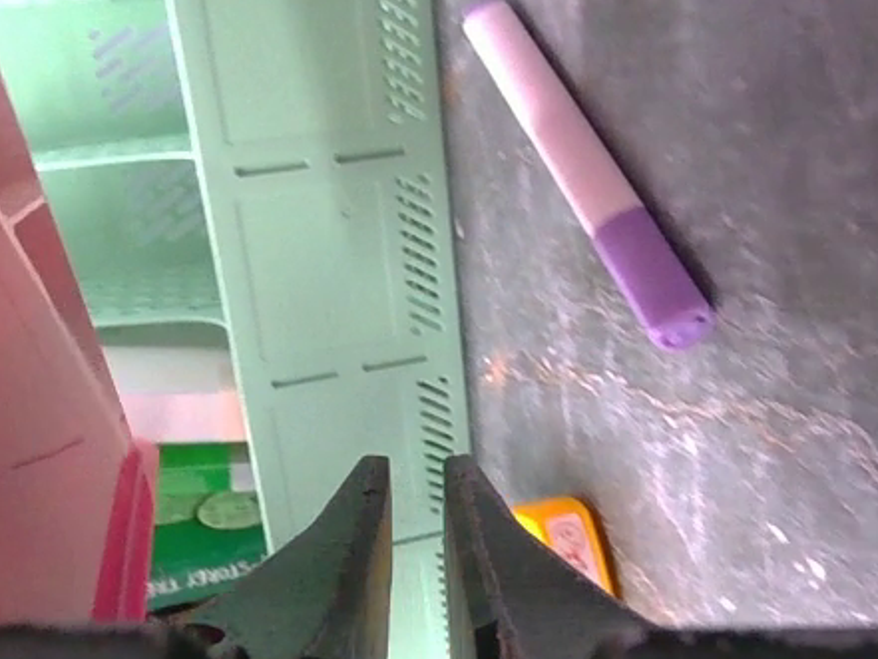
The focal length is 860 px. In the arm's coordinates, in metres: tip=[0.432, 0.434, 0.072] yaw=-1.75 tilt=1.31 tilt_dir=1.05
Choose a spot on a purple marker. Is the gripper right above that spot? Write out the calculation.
Purple marker: pixel (667, 301)
Going straight down, the gripper lands at: (726, 415)
Error right in the image ~ -0.013 m
Error up in the image ~ 0.018 m
Image right, in the arm's axes = (cos(yaw), sin(yaw)) = (cos(-1.75), sin(-1.75)) = (-0.178, -0.984)
Image up, in the arm's axes = (-sin(yaw), cos(yaw)) = (0.984, -0.178)
Move = error right * image right + error up * image up = -0.013 * (-0.178, -0.984) + 0.018 * (0.984, -0.178) = (0.020, 0.010) m
New position = tip + move = (0.432, 0.434) + (0.020, 0.010) = (0.452, 0.444) m
Distance to move = sqrt(0.020**2 + 0.010**2) = 0.022 m
Lined up (within 0.02 m)? 0.022 >= 0.02, so no
